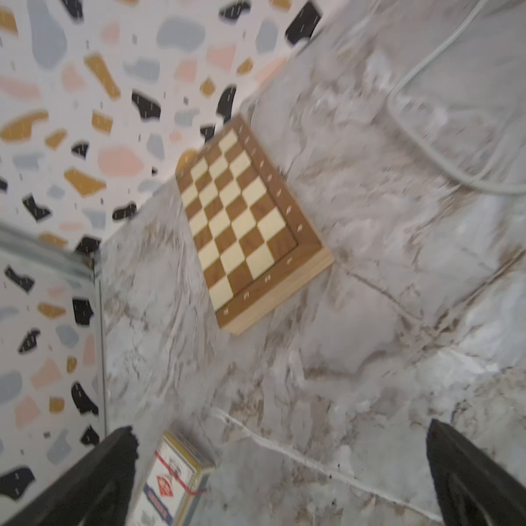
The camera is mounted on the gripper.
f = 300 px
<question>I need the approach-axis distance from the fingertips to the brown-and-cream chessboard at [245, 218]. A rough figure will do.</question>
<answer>22 centimetres along the approach axis.</answer>
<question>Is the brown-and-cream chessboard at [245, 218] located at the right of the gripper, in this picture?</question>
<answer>no</answer>
